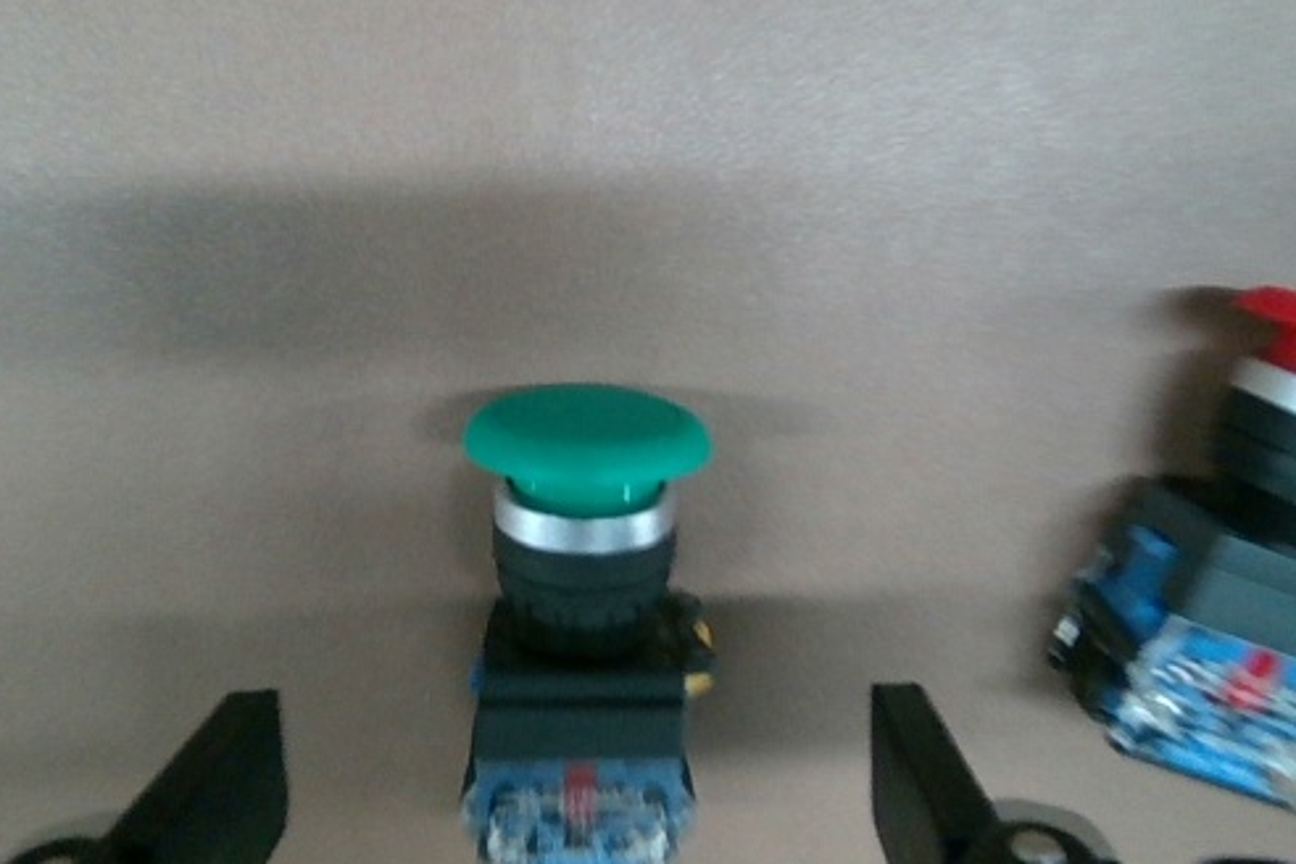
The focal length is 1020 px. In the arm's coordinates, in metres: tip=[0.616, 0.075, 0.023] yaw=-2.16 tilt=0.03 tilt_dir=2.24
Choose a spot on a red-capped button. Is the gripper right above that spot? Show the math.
Red-capped button: at (1268, 559)
Spot straight below the gripper: (576, 707)
Error right in the image ≈ 0.105 m
Error up in the image ≈ 0.026 m
Image right, in the arm's axes = (cos(yaw), sin(yaw)) = (cos(-2.16), sin(-2.16)) = (-0.556, -0.831)
Image up, in the arm's axes = (-sin(yaw), cos(yaw)) = (0.831, -0.556)
Move = error right × image right + error up × image up = 0.105 × (-0.556, -0.831) + 0.026 × (0.831, -0.556) = (-0.037, -0.102) m
Target = tip + move = (0.616, 0.075) + (-0.037, -0.102) = (0.579, -0.027) m
Distance to move = √((-0.037)² + (-0.102)²) = 0.109 m
Lined up (within 0.02 m)? 0.109 ≥ 0.02, so no
